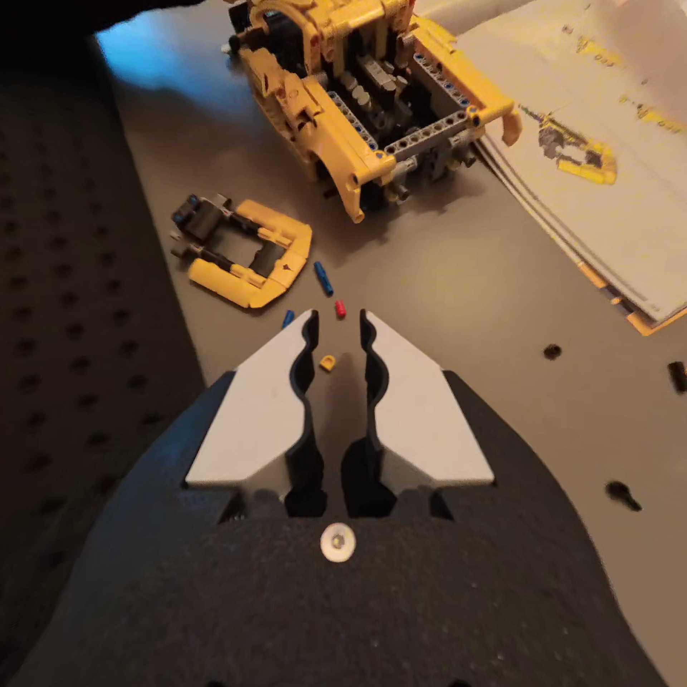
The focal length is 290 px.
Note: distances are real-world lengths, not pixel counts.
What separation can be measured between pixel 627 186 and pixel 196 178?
0.310 meters

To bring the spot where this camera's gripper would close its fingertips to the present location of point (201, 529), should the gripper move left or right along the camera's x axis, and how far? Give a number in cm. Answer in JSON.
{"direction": "left", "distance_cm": 2.6}

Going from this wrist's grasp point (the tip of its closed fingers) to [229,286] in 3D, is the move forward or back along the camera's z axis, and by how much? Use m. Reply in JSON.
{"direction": "forward", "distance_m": 0.031}

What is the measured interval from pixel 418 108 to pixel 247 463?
0.799 feet

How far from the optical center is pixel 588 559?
51mm

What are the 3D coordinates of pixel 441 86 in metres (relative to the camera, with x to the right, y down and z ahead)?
(0.060, -0.157, 0.176)

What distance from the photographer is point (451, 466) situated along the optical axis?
66 millimetres

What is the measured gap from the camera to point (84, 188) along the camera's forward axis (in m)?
0.192

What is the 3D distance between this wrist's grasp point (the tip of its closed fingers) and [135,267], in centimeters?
13.4

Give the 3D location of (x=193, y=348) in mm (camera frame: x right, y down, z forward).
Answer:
(-92, 3, 177)

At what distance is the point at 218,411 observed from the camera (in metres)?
0.080

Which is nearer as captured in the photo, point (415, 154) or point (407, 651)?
point (407, 651)

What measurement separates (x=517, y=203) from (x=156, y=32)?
0.363m

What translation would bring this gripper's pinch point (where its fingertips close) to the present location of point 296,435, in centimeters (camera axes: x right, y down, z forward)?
(-1.1, 3.8, -7.9)

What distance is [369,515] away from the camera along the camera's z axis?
14.9cm

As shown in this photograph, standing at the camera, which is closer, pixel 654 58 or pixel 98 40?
pixel 654 58

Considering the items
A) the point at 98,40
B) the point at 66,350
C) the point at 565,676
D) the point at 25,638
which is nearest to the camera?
the point at 565,676

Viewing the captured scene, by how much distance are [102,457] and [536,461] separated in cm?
17.8

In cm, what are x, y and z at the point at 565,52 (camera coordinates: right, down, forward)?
(17.4, -22.7, 22.5)

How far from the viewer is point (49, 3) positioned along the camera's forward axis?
0.647 feet

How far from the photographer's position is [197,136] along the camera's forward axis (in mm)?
232

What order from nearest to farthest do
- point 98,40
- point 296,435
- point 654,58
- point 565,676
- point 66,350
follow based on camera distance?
point 565,676 < point 296,435 < point 66,350 < point 654,58 < point 98,40

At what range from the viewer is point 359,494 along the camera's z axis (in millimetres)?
152

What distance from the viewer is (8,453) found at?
136 mm

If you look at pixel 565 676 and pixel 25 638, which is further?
pixel 25 638

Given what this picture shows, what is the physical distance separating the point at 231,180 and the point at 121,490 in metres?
0.223

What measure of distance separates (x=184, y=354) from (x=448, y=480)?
0.159 metres
